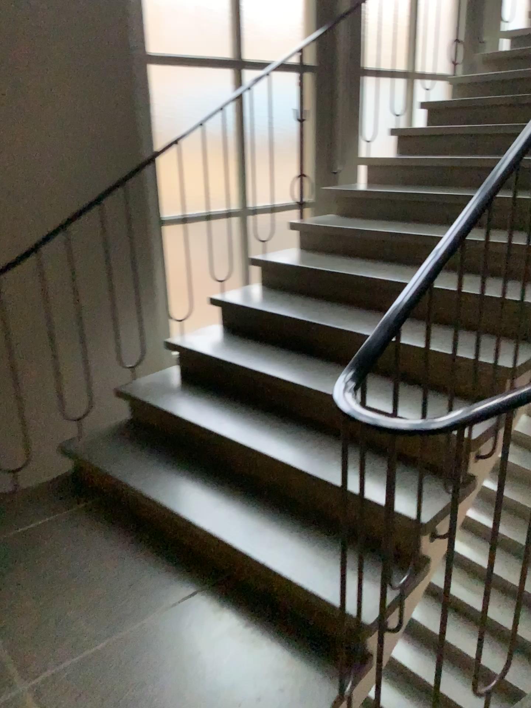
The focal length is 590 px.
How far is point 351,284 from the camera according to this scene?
2834 mm

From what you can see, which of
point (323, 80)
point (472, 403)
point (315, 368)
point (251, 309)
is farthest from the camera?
point (323, 80)

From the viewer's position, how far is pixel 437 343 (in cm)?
204

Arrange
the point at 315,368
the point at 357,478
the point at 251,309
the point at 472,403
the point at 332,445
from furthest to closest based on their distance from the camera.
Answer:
the point at 251,309
the point at 315,368
the point at 332,445
the point at 357,478
the point at 472,403

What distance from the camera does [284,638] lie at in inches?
68.4

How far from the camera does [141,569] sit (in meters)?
2.04

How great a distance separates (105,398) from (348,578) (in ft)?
6.27

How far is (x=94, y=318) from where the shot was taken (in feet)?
9.95

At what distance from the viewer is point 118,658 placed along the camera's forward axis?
1681mm

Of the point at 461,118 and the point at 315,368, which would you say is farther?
the point at 461,118

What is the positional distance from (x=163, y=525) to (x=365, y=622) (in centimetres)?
88

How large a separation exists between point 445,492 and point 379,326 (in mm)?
886

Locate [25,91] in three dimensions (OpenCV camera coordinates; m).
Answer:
(-1.03, -1.10, 2.55)

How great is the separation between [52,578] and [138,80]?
2.29m

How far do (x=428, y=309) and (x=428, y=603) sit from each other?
39.7 inches

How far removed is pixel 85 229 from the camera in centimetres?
290

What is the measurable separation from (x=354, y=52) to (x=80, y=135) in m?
2.06

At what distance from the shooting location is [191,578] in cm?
200

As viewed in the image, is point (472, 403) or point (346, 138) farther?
point (346, 138)

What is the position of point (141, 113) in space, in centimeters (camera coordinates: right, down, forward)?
(-62, -116, 295)

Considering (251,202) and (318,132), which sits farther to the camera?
(318,132)

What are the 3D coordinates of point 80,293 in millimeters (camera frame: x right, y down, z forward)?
(-919, -265, 2943)

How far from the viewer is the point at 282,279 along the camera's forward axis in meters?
3.12
